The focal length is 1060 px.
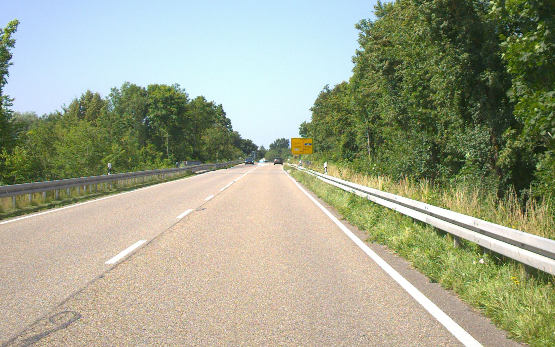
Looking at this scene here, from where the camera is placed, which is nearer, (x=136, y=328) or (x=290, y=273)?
(x=136, y=328)

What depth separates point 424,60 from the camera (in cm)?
3813

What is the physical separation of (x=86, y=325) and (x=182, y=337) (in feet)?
3.83

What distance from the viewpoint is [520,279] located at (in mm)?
10699

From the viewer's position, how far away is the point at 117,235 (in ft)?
66.6

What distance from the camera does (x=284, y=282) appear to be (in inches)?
505

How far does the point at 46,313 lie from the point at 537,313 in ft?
15.2

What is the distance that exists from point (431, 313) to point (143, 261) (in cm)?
601

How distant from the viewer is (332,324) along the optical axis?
983cm

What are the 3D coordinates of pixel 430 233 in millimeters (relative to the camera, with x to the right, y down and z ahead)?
(2457, 954, 16947)

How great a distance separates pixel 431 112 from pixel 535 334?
29.5 m

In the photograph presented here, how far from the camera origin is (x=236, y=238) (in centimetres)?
1965

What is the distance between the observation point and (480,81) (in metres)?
30.9

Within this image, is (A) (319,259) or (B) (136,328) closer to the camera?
(B) (136,328)

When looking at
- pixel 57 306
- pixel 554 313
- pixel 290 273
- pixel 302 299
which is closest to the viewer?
pixel 554 313

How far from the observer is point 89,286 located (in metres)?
12.4

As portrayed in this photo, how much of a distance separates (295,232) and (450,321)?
11.6m

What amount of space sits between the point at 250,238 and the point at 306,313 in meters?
9.28

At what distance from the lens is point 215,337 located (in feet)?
29.3

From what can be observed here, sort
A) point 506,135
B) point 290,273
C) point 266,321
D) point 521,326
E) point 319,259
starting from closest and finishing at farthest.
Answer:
point 521,326 < point 266,321 < point 290,273 < point 319,259 < point 506,135

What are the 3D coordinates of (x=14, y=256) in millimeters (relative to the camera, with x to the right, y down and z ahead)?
(-4025, 1259, 16209)

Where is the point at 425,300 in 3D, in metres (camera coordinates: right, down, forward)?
(1.59, 1.35, 11.36)

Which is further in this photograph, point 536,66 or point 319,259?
point 536,66
